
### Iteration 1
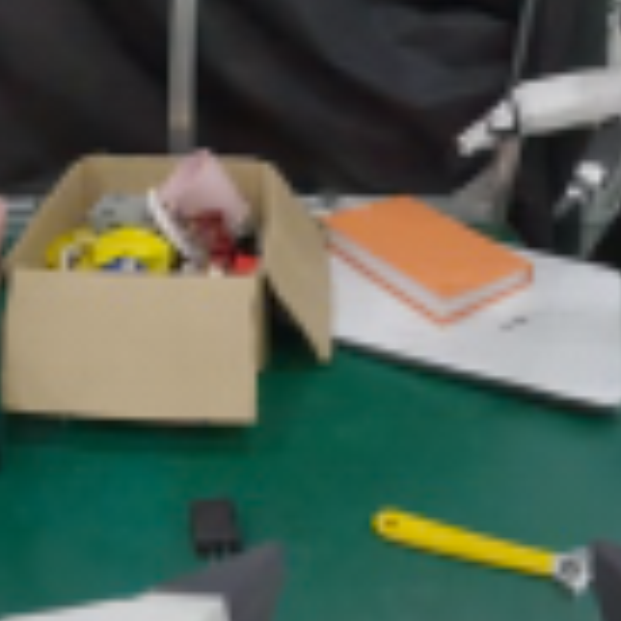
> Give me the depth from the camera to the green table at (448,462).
Estimated at 19.8 in.
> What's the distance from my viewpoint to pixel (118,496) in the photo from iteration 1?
Close to 18.1 in.

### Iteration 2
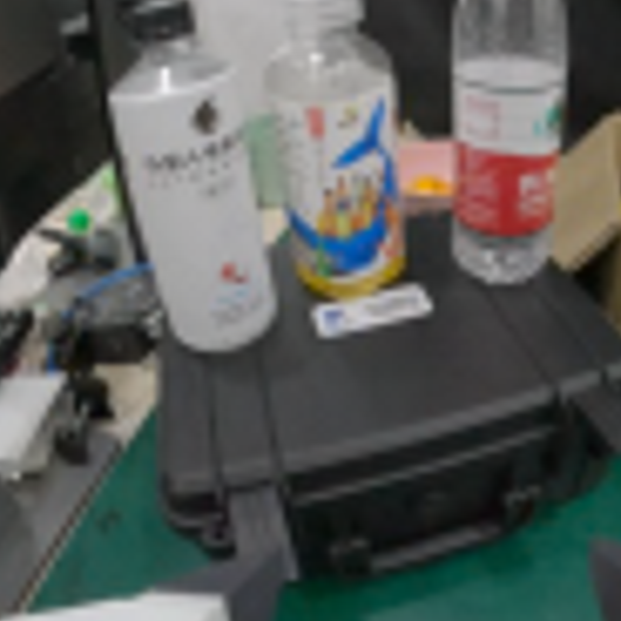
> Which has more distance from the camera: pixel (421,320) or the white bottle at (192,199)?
Pixel (421,320) lies farther out.
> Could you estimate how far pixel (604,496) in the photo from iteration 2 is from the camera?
It's about 13.8 in away.
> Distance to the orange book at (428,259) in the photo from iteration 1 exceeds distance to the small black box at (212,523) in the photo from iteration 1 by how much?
I'd say 10.8 in.
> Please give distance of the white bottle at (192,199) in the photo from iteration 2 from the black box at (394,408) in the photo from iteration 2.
Roughly 5.6 in in a straight line.
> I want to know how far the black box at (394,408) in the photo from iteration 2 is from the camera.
11.2 in or so.
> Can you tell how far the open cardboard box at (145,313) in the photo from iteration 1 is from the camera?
That's 19.5 in.
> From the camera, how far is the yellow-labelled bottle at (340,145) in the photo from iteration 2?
Maybe 11.7 in.
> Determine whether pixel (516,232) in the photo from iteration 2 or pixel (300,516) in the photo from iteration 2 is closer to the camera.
It looks like pixel (300,516) in the photo from iteration 2 is nearer.
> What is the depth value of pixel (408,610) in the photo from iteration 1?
Maybe 15.1 in.
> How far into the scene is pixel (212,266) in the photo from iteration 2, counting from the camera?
Around 11.8 in.
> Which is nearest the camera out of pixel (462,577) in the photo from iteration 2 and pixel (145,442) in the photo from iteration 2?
I'd say pixel (462,577) in the photo from iteration 2.
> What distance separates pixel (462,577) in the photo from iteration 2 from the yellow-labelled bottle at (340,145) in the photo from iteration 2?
It's about 10.3 in.
